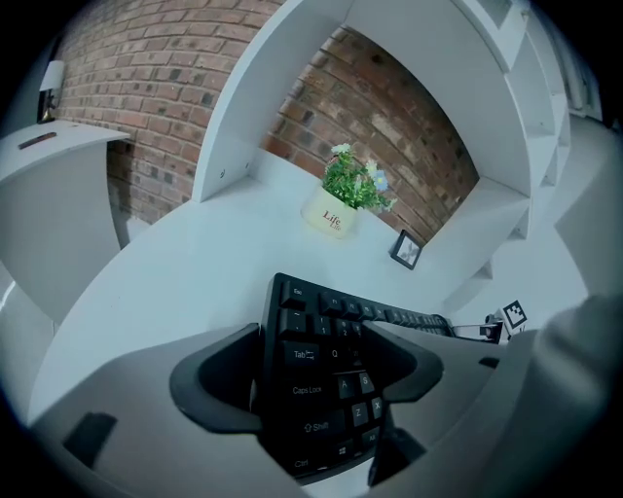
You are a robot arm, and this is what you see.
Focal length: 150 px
camera to the point at (x=434, y=150) distance pls
Answer in a sentence.
Relative to the camera, the point at (x=434, y=150) sits at a depth of 378mm.
camera to the point at (x=214, y=296) distance pls
Answer in a sentence.
Relative to the camera, the point at (x=214, y=296) sits at a depth of 110mm.
camera to the point at (x=301, y=207) distance pls
Answer in a sentence.
Relative to the camera, the point at (x=301, y=207) sits at a depth of 364mm.
camera to the point at (x=270, y=364) distance pls
Answer in a sentence.
Relative to the camera, the point at (x=270, y=364) sits at a depth of 72mm.
camera to the point at (x=288, y=200) distance pls
Answer in a sentence.
Relative to the camera, the point at (x=288, y=200) sits at a depth of 357mm.
